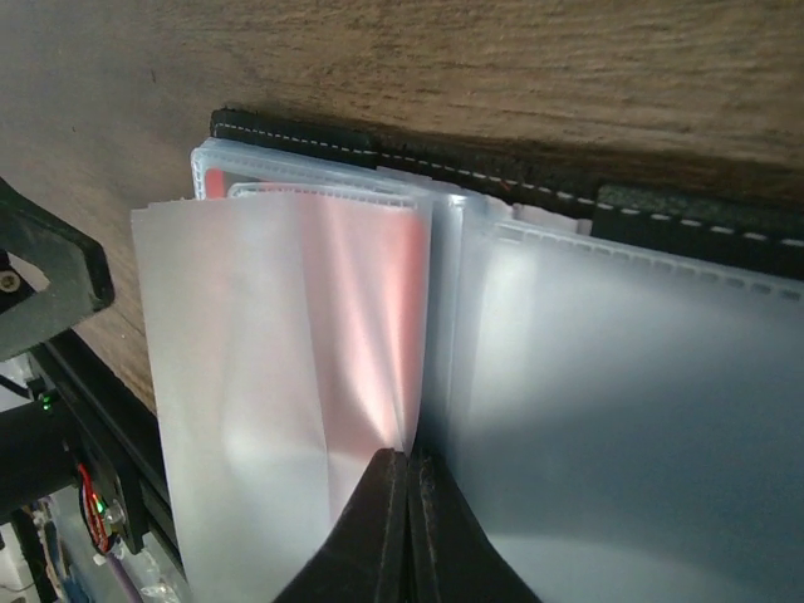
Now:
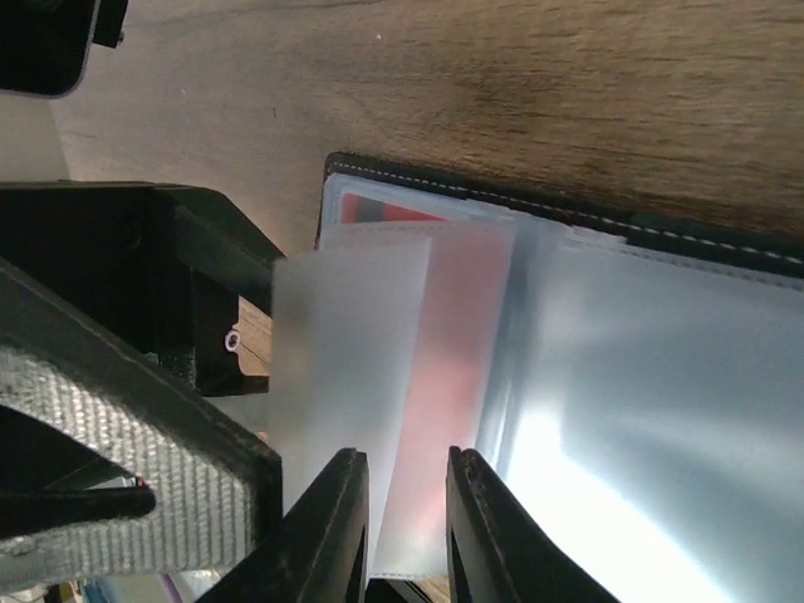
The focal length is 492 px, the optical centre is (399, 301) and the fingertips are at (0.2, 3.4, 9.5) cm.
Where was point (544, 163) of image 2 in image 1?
[467, 137]
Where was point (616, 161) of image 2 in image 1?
[564, 132]
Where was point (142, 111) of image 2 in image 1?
[26, 78]
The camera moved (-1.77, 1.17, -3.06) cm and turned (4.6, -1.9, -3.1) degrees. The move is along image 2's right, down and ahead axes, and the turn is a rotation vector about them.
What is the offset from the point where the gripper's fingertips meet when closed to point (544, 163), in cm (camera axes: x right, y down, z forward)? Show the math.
Same point in image 1: (467, 137)
Lens distortion: small
Without the rotation = (467, 137) rotated by (-4.6, 1.9, 3.1) degrees = (490, 183)
Parallax in x = 490 − 544 = -54 px
Pixels from centre = 490 − 399 = 91 px
Depth = (focal length × move right − pixels from centre × move ahead) ÷ parallax = (492 × (-1.77) − 91 × (-3.06)) ÷ (-54) = (-870.84 − (-278.46)) ÷ (-54) = -592.38 ÷ (-54) = 11.0 cm
Right of the camera = (x − centre x) × depth ÷ focal length = (544 − 399) × 11.0 ÷ 492 = 3.2 cm
Down from the camera = (y − centre y) × depth ÷ focal length = (163 − 301) × 11.0 ÷ 492 = -3.1 cm
Offset = (right, down, depth) − fingertips = (3.2, -3.1, 11.0) − (0.2, 3.4, 9.5) = (3.0, -6.5, 1.5) cm
Would closing now pinch that exact spot? no
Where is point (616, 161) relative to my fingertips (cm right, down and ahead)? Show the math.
Same point in image 1: (564, 132)
Lens distortion: small
Without the rotation = (564, 132) rotated by (-4.6, 1.9, 3.1) degrees = (586, 183)
Parallax in x = 586 − 616 = -30 px
Pixels from centre = 586 − 399 = 187 px
Depth = (focal length × move right − pixels from centre × move ahead) ÷ parallax = (492 × (-1.77) − 187 × (-3.06)) ÷ (-30) = (-870.84 − (-572.22)) ÷ (-30) = -298.62 ÷ (-30) = 10.0 cm
Right of the camera = (x − centre x) × depth ÷ focal length = (616 − 399) × 10.0 ÷ 492 = 4.4 cm
Down from the camera = (y − centre y) × depth ÷ focal length = (161 − 301) × 10.0 ÷ 492 = -2.8 cm
Offset = (right, down, depth) − fingertips = (4.4, -2.8, 10.0) − (0.2, 3.4, 9.5) = (4.2, -6.2, 0.5) cm
Would closing now pinch that exact spot? no
